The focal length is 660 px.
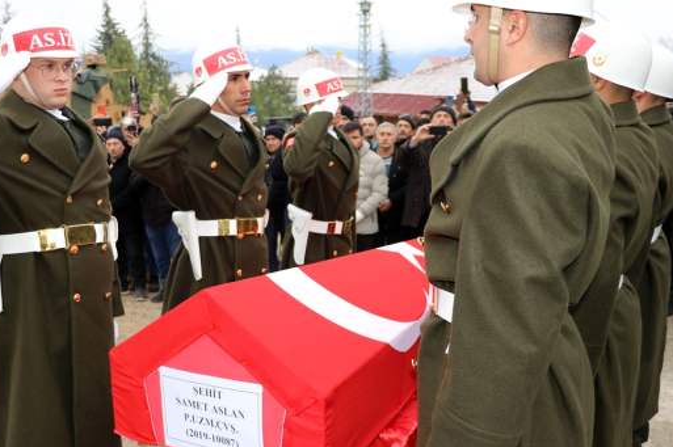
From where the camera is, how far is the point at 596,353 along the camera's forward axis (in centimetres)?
246

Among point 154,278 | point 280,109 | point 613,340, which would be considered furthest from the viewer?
point 280,109

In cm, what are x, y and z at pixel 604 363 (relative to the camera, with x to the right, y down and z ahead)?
(109, 57, 274)

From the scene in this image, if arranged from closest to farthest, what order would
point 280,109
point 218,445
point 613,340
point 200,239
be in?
point 218,445, point 613,340, point 200,239, point 280,109

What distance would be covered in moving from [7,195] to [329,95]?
3167 mm

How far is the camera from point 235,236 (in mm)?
4006

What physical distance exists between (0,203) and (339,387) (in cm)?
169

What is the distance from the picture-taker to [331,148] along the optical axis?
5385mm

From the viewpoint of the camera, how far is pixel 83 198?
9.91ft

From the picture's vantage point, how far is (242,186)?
4.02 m

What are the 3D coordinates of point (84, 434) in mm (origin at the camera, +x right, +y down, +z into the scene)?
(-1109, 930, 2875)

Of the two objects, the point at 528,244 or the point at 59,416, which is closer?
the point at 528,244

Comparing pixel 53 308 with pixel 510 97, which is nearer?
pixel 510 97

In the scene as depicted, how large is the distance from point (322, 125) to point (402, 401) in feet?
8.66

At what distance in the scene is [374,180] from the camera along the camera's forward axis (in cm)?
749

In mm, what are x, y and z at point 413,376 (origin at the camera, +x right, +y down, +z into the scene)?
(331, 659, 2846)

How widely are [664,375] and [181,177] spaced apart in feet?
13.3

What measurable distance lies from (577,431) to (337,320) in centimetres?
98

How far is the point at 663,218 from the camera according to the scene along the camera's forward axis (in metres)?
3.35

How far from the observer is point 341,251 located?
5.54 m

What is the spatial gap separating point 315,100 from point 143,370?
3.68 m

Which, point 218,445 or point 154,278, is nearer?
point 218,445

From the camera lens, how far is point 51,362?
9.33ft
